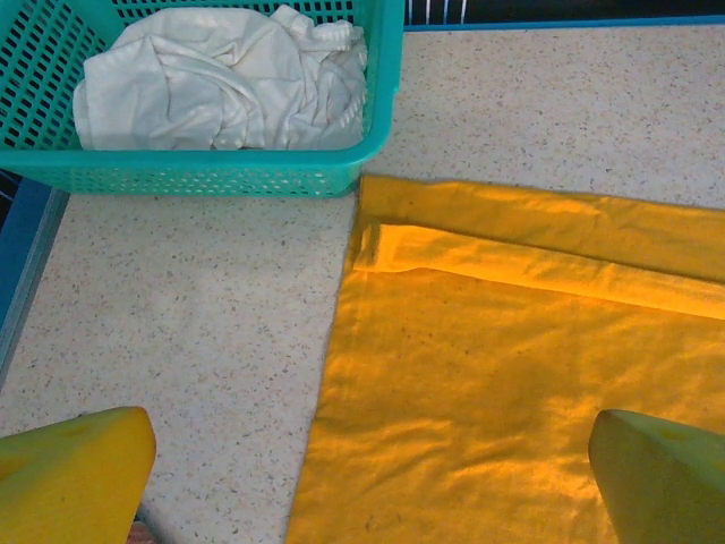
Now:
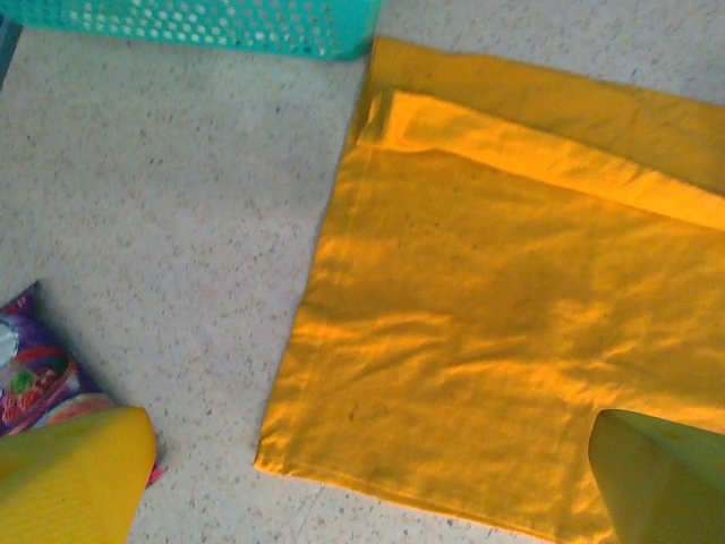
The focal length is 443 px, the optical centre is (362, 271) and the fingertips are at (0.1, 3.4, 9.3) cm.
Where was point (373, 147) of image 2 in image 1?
[367, 271]
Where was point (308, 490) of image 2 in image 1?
out of view
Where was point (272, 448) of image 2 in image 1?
out of view
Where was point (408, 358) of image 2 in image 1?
[416, 465]
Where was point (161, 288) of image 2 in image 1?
[189, 413]
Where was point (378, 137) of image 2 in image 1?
[371, 262]
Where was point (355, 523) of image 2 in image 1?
out of view
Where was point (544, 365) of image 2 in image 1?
[543, 462]
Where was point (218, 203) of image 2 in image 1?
[235, 331]
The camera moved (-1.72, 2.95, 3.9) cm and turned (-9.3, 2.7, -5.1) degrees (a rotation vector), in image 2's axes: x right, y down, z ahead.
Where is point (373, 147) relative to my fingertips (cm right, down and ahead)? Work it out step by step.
Match in image 1: (367, 271)
Lens distortion: small
Without the rotation = (367, 271) rotated by (9.3, -2.7, 5.1) degrees = (349, 198)
Parallax in y = 198 - 147 = 51 px
Pixels from centre = 198 - 271 = -73 px
Depth = (focal length · move down - pixels from centre · move ahead) / parallax = (443 · 2.95 - (-73) · 3.9) / 51 = (1306.85 - (-284.7)) / 51 = 1591.55 / 51 = 31.2 cm
Right of the camera = (x - centre x) · depth / focal length = (373 - 362) · 31.2 / 443 = 0.8 cm
Down from the camera = (y - centre y) · depth / focal length = (147 - 271) · 31.2 / 443 = -8.7 cm
Offset = (right, down, depth) - fingertips = (0.8, -8.7, 31.2) - (0.1, 3.4, 9.3) = (0.7, -12.1, 21.9) cm
Would the fingertips close on that exact spot? no
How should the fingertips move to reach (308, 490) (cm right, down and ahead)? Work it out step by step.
Match in image 1: out of view, so can't triangulate
Depth by eye ≈ 27.5 cm
Right of the camera = (x - centre x) · depth / focal length = (308 - 362) · 27.5 / 443 = -3.4 cm
Down from the camera = (y - centre y) · depth / focal length = (490 - 271) · 27.5 / 443 = 13.6 cm
Offset = (right, down, depth) - fingertips = (-3.4, 13.6, 27.5) - (0.1, 3.4, 9.3) = (-3.5, 10.2, 18.2) cm
Would the fingertips close on that exact spot? no
